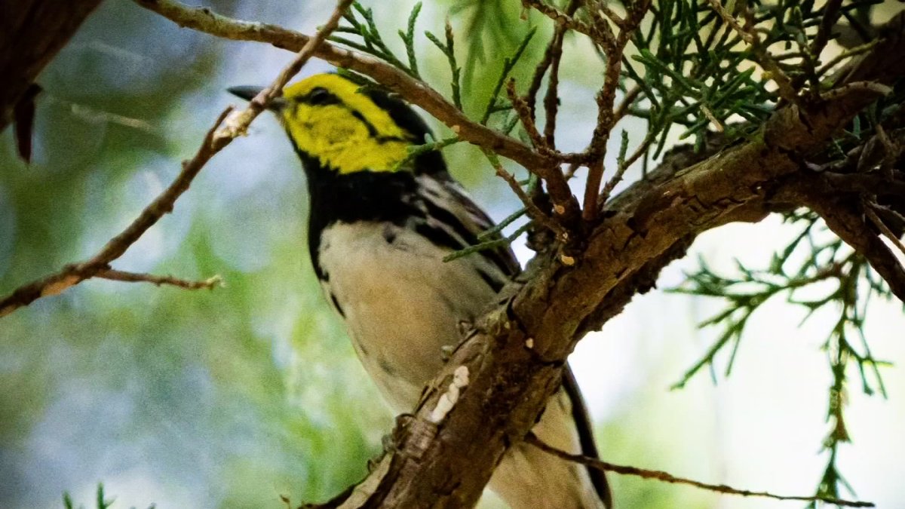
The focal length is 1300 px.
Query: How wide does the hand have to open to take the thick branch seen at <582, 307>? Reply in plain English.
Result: Side to side, the width of the thick branch seen at <582, 307> is about 1.5 cm.
